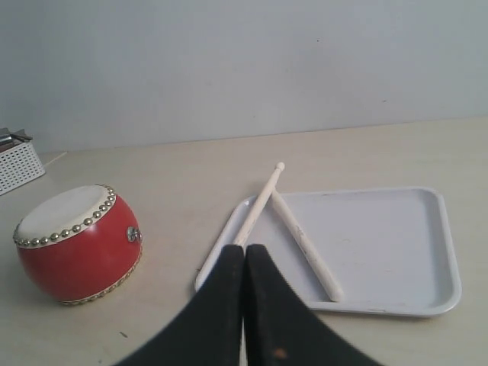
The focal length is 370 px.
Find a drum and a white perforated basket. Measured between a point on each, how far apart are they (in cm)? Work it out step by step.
Drum: pixel (75, 242), depth ≈ 41.4 cm
White perforated basket: pixel (17, 163), depth ≈ 95.7 cm
Offset across the image ≈ 39.7 cm
Depth offset = 95.7 - 41.4 = 54.3 cm
Distance = √(offset across the image² + depth offset²) = √(39.7² + 54.3²) = 67.3 cm
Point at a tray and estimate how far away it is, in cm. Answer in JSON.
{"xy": [396, 244], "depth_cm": 40.2}
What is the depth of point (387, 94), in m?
0.646
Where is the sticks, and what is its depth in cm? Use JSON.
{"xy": [304, 241], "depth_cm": 43.7}
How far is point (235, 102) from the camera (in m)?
0.776
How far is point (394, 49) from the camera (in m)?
0.602
